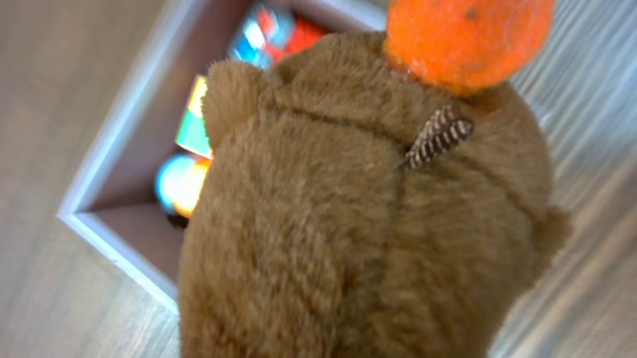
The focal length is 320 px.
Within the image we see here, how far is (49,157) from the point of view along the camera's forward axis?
312 millimetres

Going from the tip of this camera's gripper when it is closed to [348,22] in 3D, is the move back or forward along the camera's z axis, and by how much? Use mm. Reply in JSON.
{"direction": "forward", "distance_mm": 73}

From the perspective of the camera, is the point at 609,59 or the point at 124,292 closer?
the point at 609,59

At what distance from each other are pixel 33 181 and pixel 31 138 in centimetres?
4.2

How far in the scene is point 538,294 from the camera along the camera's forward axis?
23.0 cm

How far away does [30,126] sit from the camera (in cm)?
31.5

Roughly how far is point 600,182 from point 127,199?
329 mm

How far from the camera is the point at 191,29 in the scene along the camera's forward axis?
0.190 meters

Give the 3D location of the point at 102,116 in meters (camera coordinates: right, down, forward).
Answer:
(-0.202, -0.059, 0.298)

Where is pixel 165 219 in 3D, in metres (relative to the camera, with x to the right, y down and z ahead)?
(-0.119, 0.031, 0.250)

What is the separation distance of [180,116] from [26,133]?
216 mm

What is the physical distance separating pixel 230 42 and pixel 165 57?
49 mm

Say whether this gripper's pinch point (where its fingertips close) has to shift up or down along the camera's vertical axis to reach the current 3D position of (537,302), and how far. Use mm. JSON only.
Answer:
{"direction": "down", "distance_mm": 55}

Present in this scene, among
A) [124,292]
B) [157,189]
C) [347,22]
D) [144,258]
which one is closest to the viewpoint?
[347,22]

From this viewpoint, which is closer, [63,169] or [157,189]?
[157,189]

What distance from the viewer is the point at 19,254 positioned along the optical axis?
323 mm

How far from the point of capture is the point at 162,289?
0.192 metres

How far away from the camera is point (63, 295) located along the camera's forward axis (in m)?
0.313

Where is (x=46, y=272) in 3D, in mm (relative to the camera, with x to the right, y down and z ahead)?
(-270, 92, 317)

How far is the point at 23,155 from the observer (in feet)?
1.044

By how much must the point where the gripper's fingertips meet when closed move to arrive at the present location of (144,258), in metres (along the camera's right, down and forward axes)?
(-0.111, 0.016, 0.110)

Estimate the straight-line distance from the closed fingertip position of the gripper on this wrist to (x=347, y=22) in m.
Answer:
0.139

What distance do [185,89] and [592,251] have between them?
11.79 inches

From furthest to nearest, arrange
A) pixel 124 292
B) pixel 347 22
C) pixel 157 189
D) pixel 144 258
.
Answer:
1. pixel 124 292
2. pixel 157 189
3. pixel 144 258
4. pixel 347 22

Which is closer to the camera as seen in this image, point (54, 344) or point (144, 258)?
point (144, 258)

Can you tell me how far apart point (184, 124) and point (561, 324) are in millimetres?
302

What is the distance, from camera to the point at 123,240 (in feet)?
0.677
